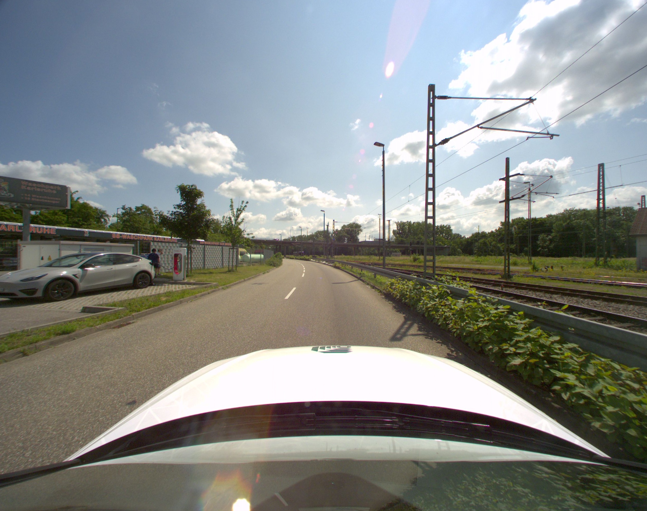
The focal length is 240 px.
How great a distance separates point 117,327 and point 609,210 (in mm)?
44328

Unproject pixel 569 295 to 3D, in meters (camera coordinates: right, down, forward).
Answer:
(10.17, 1.70, 10.18)

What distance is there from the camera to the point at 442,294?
5319 mm

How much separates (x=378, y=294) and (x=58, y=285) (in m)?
10.8

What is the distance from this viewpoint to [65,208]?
528 inches

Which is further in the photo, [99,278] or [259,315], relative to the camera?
[99,278]

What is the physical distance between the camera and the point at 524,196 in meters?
16.8

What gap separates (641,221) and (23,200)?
47.6 meters

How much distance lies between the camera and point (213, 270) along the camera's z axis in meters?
19.8

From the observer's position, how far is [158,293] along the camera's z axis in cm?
860

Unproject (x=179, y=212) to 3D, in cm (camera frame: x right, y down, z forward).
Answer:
(-869, -238, 1417)

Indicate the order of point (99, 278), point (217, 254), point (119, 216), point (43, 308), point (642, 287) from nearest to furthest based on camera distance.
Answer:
1. point (43, 308)
2. point (99, 278)
3. point (642, 287)
4. point (217, 254)
5. point (119, 216)

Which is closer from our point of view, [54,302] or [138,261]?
[54,302]

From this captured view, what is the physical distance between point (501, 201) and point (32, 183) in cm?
2852

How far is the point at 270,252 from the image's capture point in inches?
1692

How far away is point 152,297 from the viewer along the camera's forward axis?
7.91 meters

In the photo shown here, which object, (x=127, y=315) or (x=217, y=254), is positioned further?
(x=217, y=254)

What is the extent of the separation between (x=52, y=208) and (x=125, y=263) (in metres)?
8.39

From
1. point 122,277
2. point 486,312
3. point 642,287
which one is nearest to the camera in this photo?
point 486,312

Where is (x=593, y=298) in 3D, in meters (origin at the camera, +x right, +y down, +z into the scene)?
(10.33, 1.72, 9.41)

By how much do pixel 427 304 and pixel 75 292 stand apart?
11.5 metres

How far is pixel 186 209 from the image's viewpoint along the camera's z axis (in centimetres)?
1457

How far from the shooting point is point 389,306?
690cm
